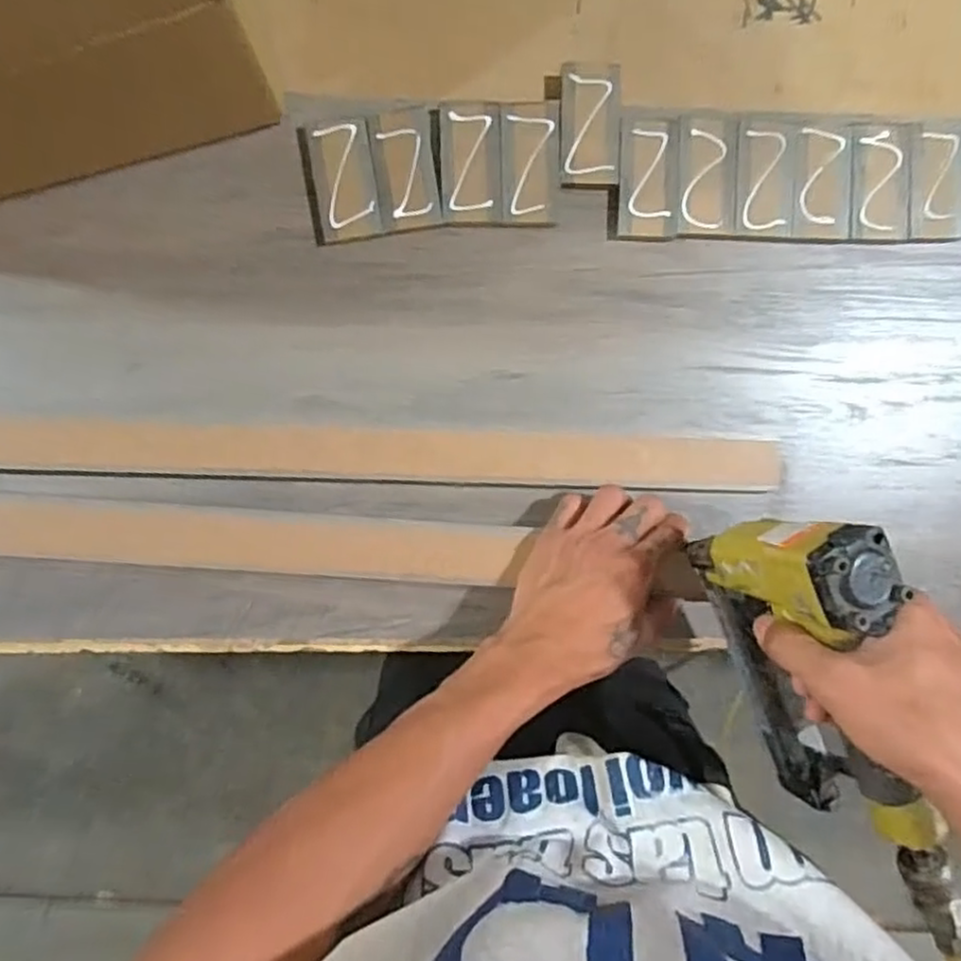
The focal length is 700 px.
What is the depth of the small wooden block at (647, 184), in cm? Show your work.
Opposite edges: (650, 114), (646, 240)
True size ≈ 8.5 cm
Size in the image = √((650 − 646)² + (240 − 114)²) = 126 px
Distance from the camera = focal length × true size / size in the image = 700 × 8.5 / 126 = 47.2 cm
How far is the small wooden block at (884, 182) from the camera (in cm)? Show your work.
Opposite edges: (881, 123), (878, 241)
True size ≈ 8.1 cm
Size in the image = √((881 − 878)² + (241 − 123)²) = 118 px
Distance from the camera = focal length × true size / size in the image = 700 × 8.1 / 118 = 48.1 cm
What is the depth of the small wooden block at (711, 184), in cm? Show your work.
Opposite edges: (709, 113), (705, 238)
True size ≈ 8.5 cm
Size in the image = √((709 − 705)² + (238 − 113)²) = 125 px
Distance from the camera = focal length × true size / size in the image = 700 × 8.5 / 125 = 47.6 cm
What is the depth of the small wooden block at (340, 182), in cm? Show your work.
Opposite edges: (325, 121), (345, 242)
True size ≈ 8.1 cm
Size in the image = √((345 − 325)² + (242 − 121)²) = 123 px
Distance from the camera = focal length × true size / size in the image = 700 × 8.1 / 123 = 46.1 cm
